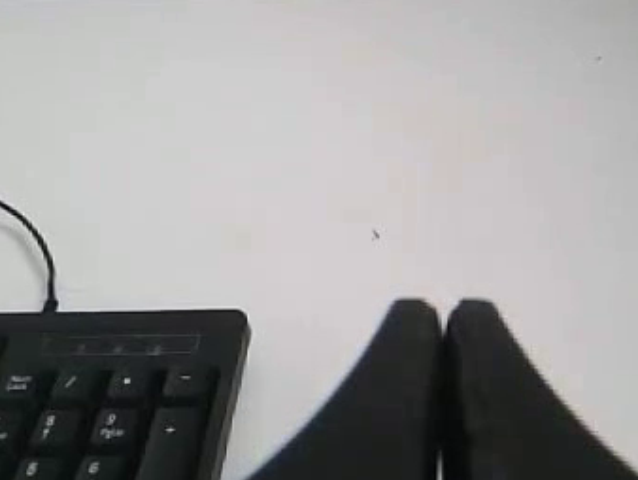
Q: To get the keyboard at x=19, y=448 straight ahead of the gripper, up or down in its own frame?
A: down
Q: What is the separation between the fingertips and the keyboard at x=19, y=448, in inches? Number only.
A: 9.3
